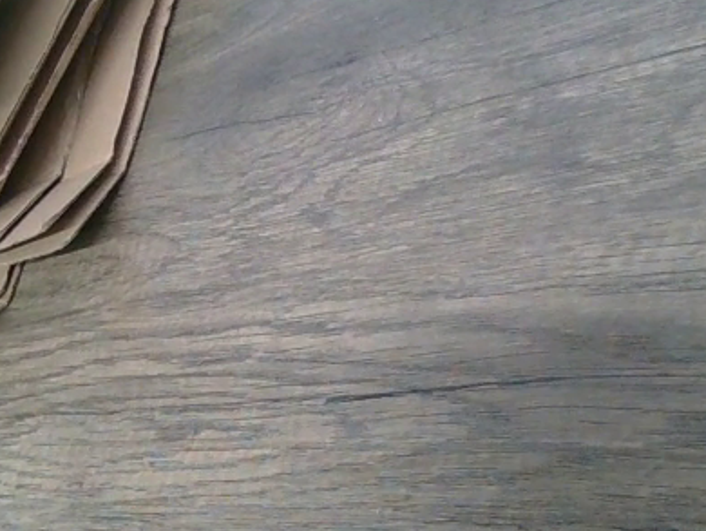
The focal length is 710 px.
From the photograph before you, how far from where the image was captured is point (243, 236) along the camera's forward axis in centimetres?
28.9

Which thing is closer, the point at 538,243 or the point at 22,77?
the point at 538,243

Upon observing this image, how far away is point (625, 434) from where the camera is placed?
0.601 feet

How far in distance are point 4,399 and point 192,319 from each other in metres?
0.107

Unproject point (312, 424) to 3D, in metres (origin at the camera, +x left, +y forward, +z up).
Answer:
(0.013, 0.228, -0.052)

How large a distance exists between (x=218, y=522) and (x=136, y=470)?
0.150 feet

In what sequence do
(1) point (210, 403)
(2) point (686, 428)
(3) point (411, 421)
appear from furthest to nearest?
1. (1) point (210, 403)
2. (3) point (411, 421)
3. (2) point (686, 428)

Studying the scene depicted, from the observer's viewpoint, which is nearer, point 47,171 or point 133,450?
point 133,450

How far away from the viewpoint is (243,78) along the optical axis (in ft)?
1.134

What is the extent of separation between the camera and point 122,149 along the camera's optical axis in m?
0.359

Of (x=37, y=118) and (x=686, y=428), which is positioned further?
(x=37, y=118)

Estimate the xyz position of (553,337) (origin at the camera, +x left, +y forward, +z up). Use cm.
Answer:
(-5.7, 20.6, -2.1)

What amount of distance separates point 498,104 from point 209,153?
136 millimetres

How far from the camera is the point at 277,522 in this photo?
8.45 inches

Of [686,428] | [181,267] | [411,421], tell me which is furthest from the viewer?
[181,267]

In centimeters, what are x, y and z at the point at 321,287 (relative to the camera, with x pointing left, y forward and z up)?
(1.2, 25.6, -0.8)

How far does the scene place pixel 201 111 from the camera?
348mm

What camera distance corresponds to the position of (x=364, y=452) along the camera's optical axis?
0.214 metres

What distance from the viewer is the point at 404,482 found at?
203 mm

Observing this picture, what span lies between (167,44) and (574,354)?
296mm

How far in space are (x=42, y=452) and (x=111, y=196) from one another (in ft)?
0.430

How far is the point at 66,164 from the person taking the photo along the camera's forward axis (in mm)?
368

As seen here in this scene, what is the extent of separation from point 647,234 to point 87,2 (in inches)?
13.27
